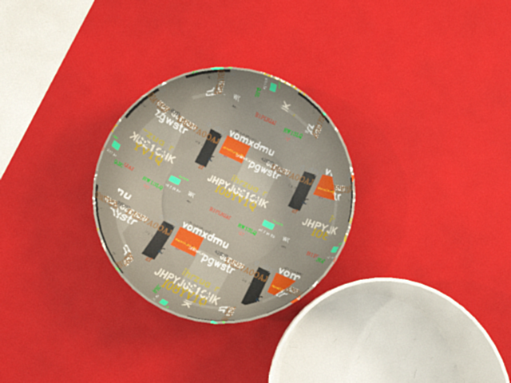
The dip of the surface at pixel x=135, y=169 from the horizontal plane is 38 degrees.
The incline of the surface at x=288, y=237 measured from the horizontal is 26 degrees.
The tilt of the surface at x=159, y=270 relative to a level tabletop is 38 degrees.
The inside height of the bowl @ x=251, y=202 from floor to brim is 1.3 inches.
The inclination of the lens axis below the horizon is 78 degrees.
